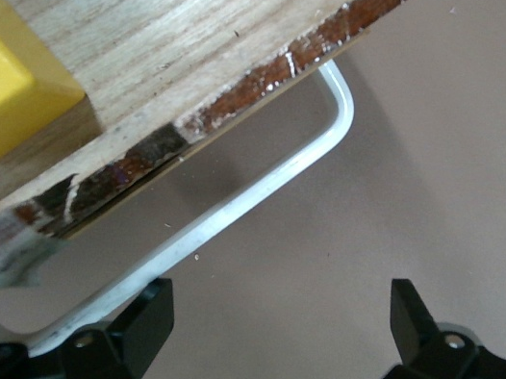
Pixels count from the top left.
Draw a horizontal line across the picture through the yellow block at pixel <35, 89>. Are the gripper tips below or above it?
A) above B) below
B
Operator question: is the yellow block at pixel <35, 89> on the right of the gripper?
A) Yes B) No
B
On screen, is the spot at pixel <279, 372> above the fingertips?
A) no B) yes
A
